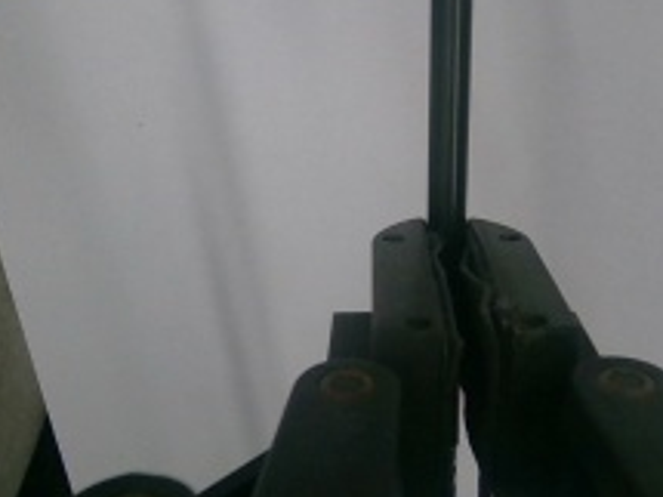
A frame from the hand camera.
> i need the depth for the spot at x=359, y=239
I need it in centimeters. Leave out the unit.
21.7
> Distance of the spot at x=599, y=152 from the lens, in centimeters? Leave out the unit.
20.8
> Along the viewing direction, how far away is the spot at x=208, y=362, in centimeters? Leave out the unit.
22.6
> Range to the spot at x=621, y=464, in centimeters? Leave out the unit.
5.8
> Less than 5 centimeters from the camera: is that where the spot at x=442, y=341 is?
no
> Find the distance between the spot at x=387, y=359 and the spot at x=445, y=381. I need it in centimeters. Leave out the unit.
0.7
